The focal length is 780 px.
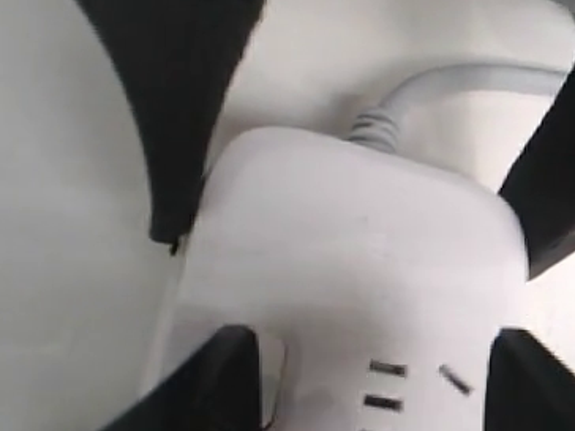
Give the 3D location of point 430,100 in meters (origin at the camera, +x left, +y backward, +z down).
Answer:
(-0.037, -0.201, -0.030)

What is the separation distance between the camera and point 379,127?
6.83 inches

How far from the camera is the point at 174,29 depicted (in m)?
0.10

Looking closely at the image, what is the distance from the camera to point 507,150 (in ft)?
0.67

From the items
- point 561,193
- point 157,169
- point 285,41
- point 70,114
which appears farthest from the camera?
point 285,41

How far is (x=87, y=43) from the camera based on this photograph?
0.590 ft

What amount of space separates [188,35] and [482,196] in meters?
0.09

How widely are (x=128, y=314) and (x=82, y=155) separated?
0.04 meters

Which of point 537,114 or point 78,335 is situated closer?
point 78,335

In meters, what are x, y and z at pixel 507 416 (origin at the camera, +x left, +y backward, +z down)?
(-0.030, -0.103, 0.027)

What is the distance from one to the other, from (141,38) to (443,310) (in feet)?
0.27

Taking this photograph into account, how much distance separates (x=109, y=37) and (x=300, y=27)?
10.1cm

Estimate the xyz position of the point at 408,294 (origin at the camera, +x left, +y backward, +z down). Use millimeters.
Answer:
(-24, -151, 16)

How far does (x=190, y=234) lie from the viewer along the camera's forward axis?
14.9cm

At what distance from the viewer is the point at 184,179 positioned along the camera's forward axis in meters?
0.13

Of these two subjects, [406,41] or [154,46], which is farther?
[406,41]

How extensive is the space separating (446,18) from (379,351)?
10.8 centimetres

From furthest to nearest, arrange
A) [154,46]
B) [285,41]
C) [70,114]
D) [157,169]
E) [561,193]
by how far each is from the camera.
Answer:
[285,41], [70,114], [561,193], [157,169], [154,46]

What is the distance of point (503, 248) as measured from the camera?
16.1 centimetres

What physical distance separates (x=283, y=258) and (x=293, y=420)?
29 millimetres

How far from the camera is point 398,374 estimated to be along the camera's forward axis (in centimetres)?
14.6

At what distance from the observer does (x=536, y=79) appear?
212 mm

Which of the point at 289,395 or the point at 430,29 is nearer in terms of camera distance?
the point at 289,395
